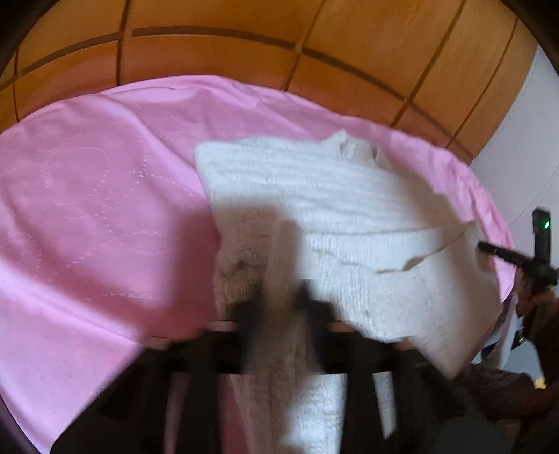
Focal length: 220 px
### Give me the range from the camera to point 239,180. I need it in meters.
0.180 m

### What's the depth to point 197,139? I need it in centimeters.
22.7 cm

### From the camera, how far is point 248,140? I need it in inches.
8.4 in

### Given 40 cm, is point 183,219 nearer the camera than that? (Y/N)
Y

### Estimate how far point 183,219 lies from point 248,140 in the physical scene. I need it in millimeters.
110 mm

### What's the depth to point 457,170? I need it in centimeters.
62.0 cm

